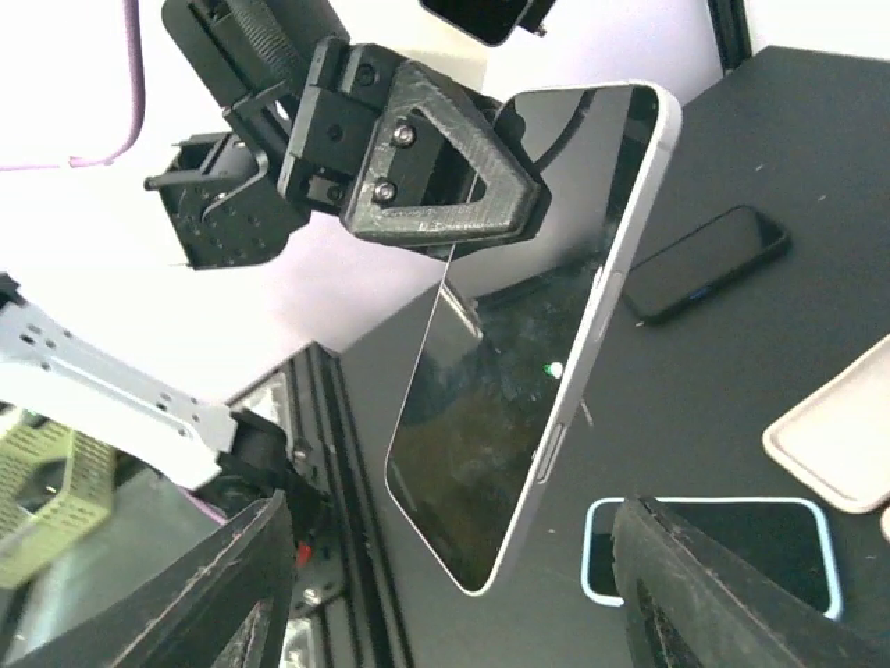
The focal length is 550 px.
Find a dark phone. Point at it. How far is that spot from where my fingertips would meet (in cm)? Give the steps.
Where the fingertips would meet: at (455, 525), depth ≈ 9.6 cm
Dark phone: at (740, 240), depth ≈ 51.0 cm
Ahead = object depth − fingertip depth = 51.0 − 9.6 = 41.4 cm
Right of the fingertips ≈ 28.1 cm
Down from the fingertips ≈ -12.4 cm
Straight-line distance = √(ahead² + right² + down²) = √(41.4² + 28.1² + (-12.4)²) = 51.5 cm
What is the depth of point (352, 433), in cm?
64.5
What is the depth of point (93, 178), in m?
0.291
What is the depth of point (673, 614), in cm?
7.3
